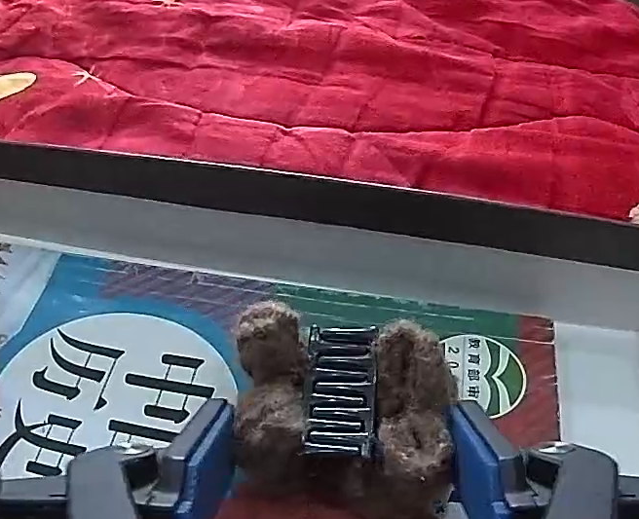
> State how much farther from the camera pixel [111, 372] is than pixel [339, 345]. (Unit: centimeters) Reply in plain English.
The front-to-back separation from pixel [339, 345] back to pixel [111, 372] is 2.9 centimetres.
> Work out how far pixel [111, 372] is from pixel [517, 13]. (Unit: centimeters) Reply in plain English.
Pixel [111, 372] and pixel [517, 13] are 32.9 centimetres apart.
> Determine the additional camera distance of pixel [633, 192] over pixel [574, 304]. (Unit: centimeters) Reply in plain English.
Subtracting the depth of pixel [574, 304] from that of pixel [633, 192] gives 6.9 centimetres.
> Work out how far pixel [517, 13] is from the camera's viewpoint. (Unit: centimeters) Reply in plain English.
Seen from the camera, pixel [517, 13] lies at a depth of 40.8 centimetres.
> Depth to pixel [186, 255], please. (Unit: centimeters) Reply in plain English.
In this image, the depth of pixel [186, 255] is roughly 22.7 centimetres.
> So how far away from us is pixel [281, 179] in this picture, in centimeters? Reply in plain English.
The distance from the camera to pixel [281, 179] is 21.6 centimetres.
> Length of the straight line joining pixel [281, 179] and pixel [633, 192], in centimeters? Reply in plain English.
Measured in 3D, the distance from pixel [281, 179] to pixel [633, 192] is 15.5 centimetres.
> How far is pixel [574, 304] located from pixel [186, 255], in centimeters? Reply in plain English.
Taking depth into account, pixel [574, 304] and pixel [186, 255] are 12.1 centimetres apart.
